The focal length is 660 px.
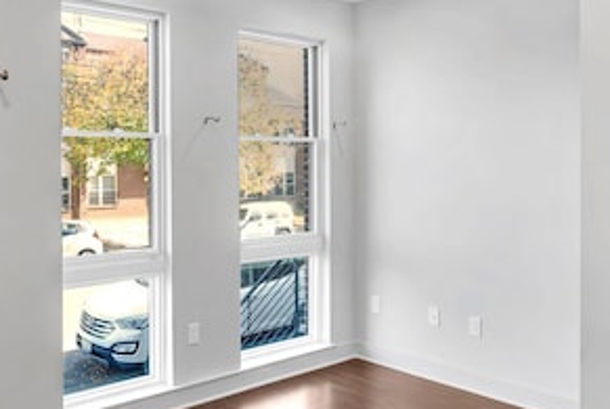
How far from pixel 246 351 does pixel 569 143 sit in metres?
2.50

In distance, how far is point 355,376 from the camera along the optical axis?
487 cm

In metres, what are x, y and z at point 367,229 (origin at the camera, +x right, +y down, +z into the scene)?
(0.46, 0.19, 5.20)

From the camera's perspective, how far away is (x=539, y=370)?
4.33 m

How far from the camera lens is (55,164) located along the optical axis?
2255mm

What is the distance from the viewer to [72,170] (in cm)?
363

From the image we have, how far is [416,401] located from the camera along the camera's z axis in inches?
173

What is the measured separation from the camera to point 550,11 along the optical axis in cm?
417

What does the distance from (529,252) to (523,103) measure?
934 mm

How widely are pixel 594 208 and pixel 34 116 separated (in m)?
2.40

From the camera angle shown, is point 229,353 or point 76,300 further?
point 229,353

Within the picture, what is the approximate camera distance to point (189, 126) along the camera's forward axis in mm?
4082

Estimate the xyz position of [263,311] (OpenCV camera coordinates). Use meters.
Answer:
(-0.33, 0.78, 4.86)

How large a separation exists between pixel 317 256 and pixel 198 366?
136cm

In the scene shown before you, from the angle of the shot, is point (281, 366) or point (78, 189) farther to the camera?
point (281, 366)

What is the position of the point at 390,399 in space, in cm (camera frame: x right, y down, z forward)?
(53, 125, 441)

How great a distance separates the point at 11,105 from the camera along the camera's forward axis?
2133 millimetres

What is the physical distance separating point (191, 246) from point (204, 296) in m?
0.35

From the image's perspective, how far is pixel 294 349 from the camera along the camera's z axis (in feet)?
16.4

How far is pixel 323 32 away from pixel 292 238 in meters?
1.56

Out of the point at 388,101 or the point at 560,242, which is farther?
the point at 388,101
